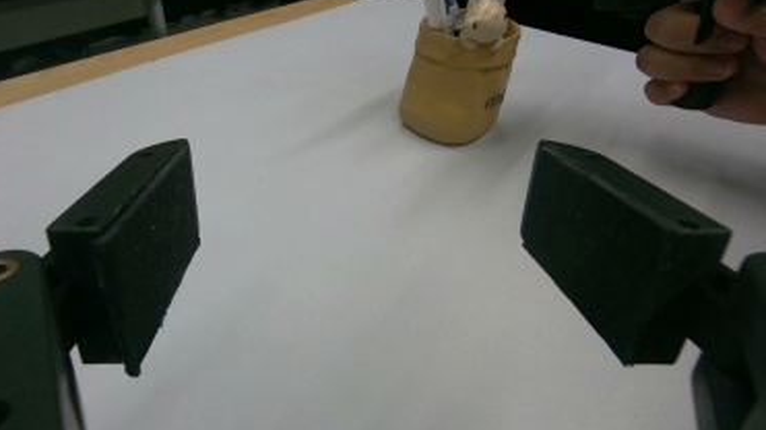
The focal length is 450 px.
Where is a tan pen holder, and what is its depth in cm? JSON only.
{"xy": [457, 75], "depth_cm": 30.6}
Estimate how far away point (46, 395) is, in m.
0.047
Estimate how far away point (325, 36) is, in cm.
51.4
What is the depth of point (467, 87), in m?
0.309
